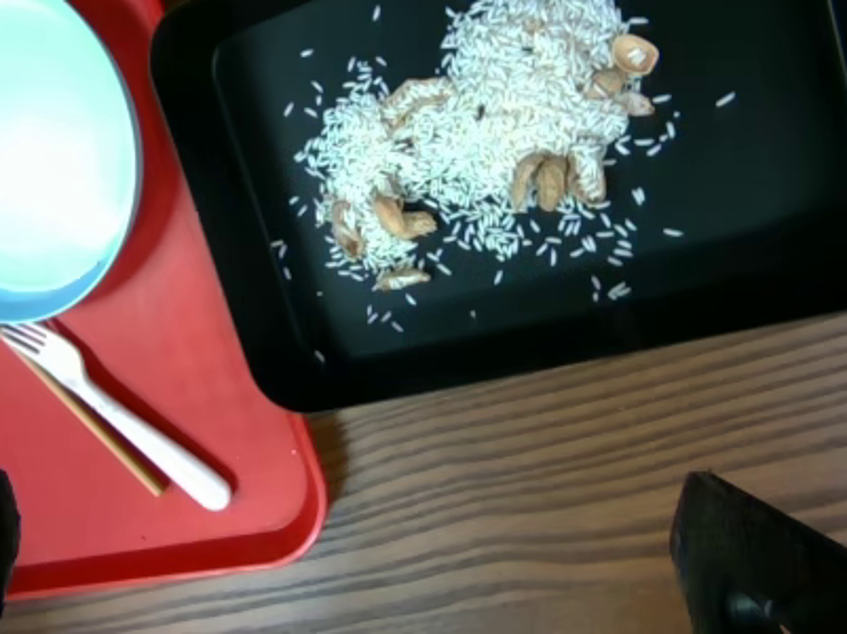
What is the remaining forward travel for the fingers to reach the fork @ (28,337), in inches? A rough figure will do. 10 inches
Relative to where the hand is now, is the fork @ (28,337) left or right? Left
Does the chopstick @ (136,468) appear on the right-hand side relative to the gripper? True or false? False
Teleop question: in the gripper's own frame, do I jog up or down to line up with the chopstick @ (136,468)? Down
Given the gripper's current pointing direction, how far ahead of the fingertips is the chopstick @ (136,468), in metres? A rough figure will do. 0.22 metres
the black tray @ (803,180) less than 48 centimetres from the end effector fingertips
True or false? True
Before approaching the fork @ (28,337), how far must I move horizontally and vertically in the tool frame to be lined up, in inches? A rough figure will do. Left 7 inches, then down 5 inches
